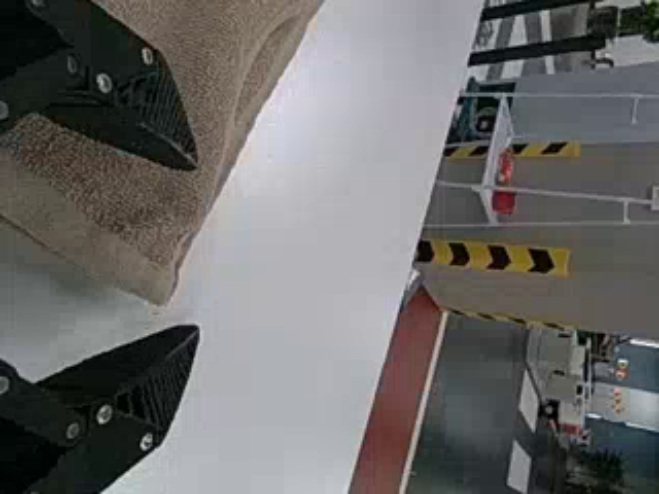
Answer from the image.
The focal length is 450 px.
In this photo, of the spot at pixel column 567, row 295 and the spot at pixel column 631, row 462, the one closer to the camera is the spot at pixel column 567, row 295.
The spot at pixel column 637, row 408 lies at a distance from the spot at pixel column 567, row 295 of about 37.4 ft.
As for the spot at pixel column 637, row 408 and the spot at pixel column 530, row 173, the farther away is the spot at pixel column 637, row 408.
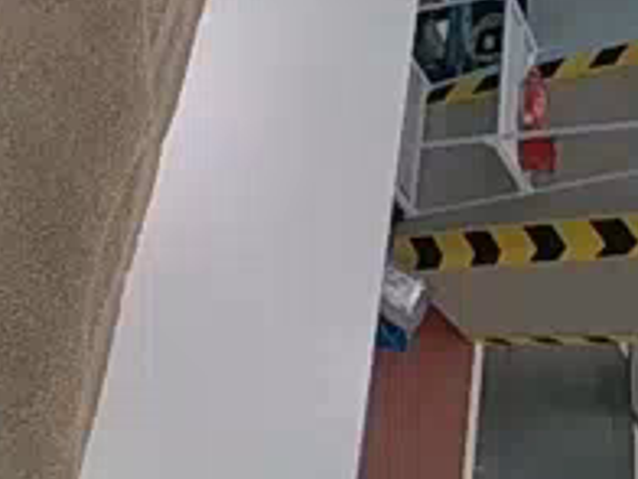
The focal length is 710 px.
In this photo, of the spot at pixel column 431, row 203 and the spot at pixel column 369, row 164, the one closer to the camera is the spot at pixel column 369, row 164.
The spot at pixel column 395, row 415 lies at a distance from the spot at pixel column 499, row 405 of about 3.6 ft.
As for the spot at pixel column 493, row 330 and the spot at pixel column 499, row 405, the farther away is the spot at pixel column 499, row 405.
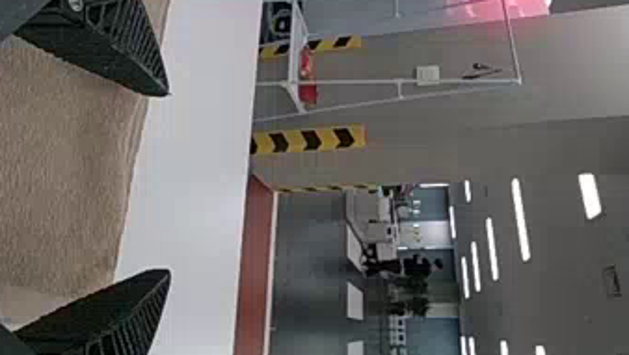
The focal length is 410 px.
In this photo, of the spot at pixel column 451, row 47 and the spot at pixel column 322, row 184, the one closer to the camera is the spot at pixel column 451, row 47.
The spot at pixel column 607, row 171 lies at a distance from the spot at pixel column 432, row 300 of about 39.0 ft.
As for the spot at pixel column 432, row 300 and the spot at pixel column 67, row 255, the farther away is the spot at pixel column 432, row 300.
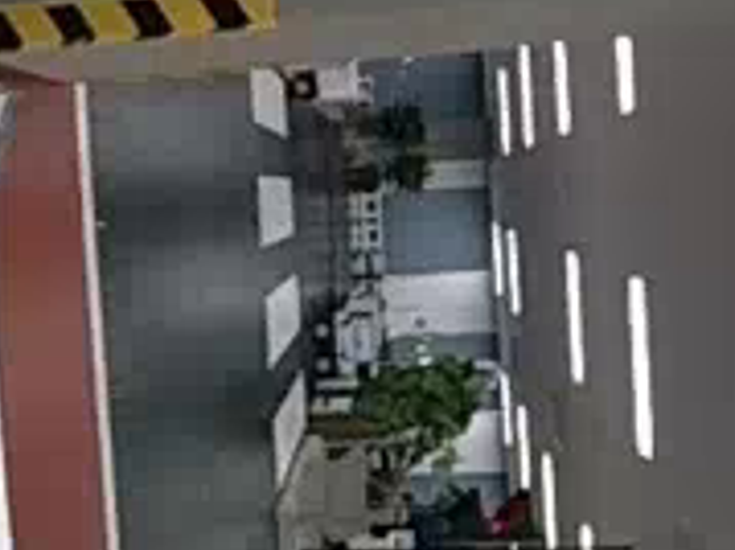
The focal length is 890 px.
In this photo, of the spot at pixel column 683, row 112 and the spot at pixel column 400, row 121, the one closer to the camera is the spot at pixel column 683, row 112.
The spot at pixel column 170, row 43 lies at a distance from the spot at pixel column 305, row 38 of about 1.2 ft.
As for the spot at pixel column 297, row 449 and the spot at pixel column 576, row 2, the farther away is the spot at pixel column 297, row 449.
